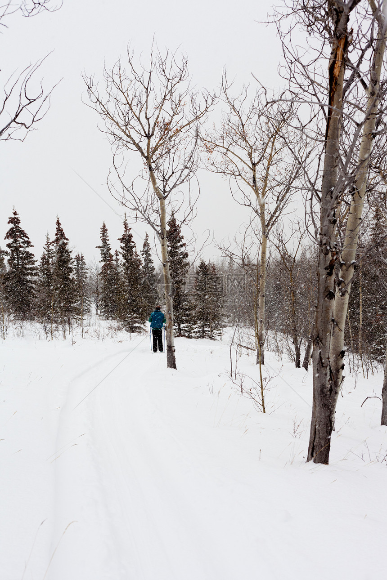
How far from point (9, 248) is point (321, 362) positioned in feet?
96.5

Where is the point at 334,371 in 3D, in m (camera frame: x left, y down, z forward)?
(-1.53, 0.89, 3.11)

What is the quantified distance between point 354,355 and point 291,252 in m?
16.0

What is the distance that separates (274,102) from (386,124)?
1215mm

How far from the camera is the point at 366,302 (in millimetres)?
21812

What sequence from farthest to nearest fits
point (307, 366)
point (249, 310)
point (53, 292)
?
point (53, 292), point (307, 366), point (249, 310)

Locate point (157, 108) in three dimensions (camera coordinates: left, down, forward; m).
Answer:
(1.02, -5.13, 8.05)

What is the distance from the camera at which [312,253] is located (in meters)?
9.27

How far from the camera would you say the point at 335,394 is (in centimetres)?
303

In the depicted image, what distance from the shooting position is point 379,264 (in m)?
9.12

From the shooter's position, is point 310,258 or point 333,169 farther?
point 310,258

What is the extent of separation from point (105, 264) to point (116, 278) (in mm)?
3260

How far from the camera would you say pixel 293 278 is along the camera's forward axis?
37.8ft

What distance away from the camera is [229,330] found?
38.4 metres

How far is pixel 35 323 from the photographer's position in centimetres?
2369

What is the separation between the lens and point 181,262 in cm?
2228

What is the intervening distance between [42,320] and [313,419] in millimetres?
25862

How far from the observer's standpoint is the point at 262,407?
5773mm

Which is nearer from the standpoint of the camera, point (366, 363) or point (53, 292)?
point (366, 363)

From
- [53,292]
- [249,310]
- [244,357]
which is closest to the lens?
[249,310]

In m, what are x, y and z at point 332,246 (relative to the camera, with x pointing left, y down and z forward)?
(-1.35, -0.42, 2.77)

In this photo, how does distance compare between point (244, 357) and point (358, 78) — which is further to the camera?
point (244, 357)

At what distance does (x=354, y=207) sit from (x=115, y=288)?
32833 millimetres
